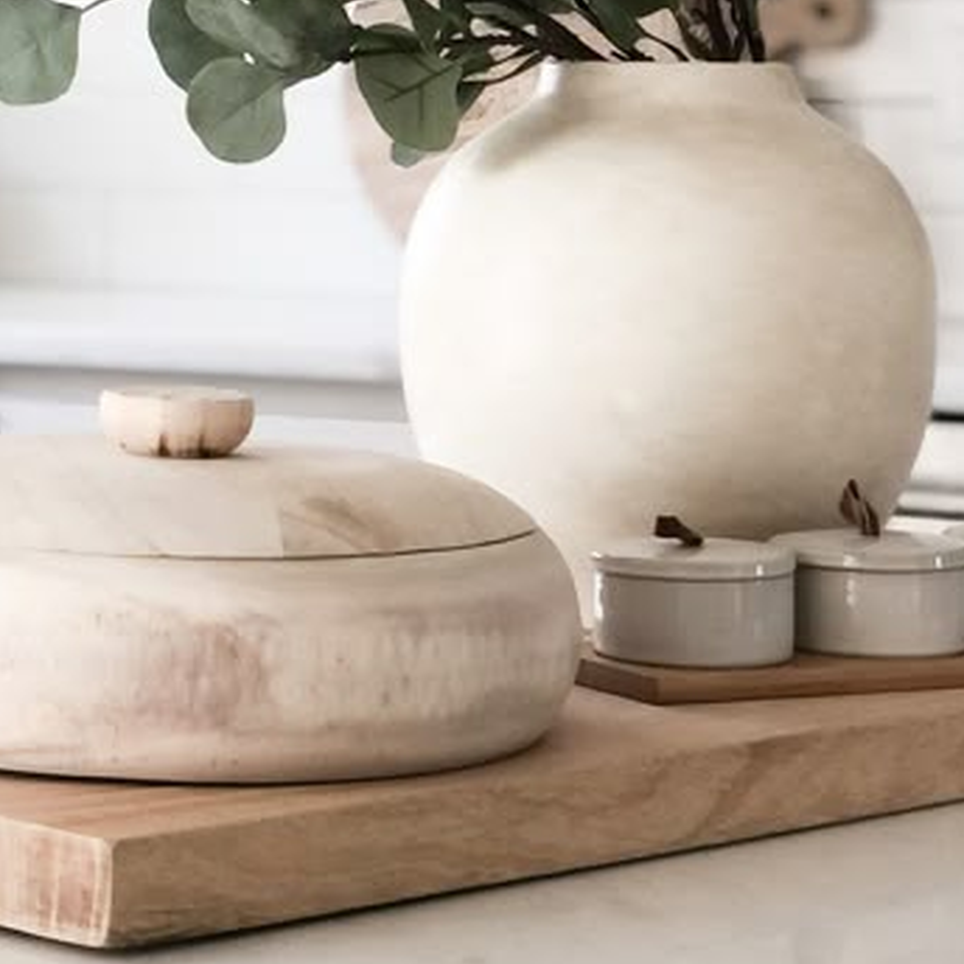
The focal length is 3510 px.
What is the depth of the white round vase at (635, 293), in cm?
142.1
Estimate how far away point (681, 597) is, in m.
1.297
